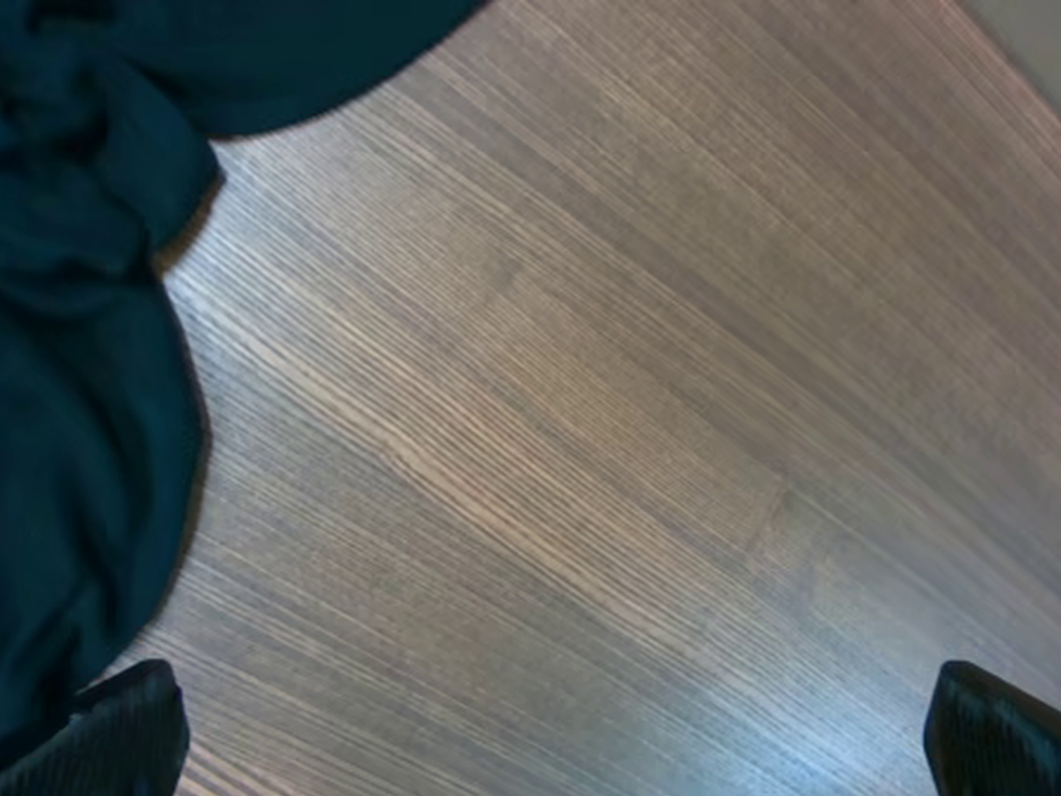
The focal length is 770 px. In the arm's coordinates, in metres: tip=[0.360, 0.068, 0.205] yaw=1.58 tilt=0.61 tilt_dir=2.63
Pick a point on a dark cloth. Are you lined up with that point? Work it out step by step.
Dark cloth: pixel (10, 117)
Going straight down, the gripper lands at: (375, 548)
Gap right in the image ≈ -0.122 m
Gap up in the image ≈ 0.142 m
Image right, in the arm's axes = (cos(yaw), sin(yaw)) = (cos(1.58), sin(1.58)) = (-0.009, 1.000)
Image up, in the arm's axes = (-sin(yaw), cos(yaw)) = (-1.000, -0.009)
Move = gap right × image right + gap up × image up = -0.122 × (-0.009, 1.000) + 0.142 × (-1.000, -0.009) = (-0.141, -0.123) m
Target = tip + move = (0.360, 0.068) + (-0.141, -0.123) = (0.219, -0.055) m
Length of the move = √((-0.141)² + (-0.123)²) = 0.187 m
Lined up (within 0.02 m)? 0.187 ≥ 0.02, so no
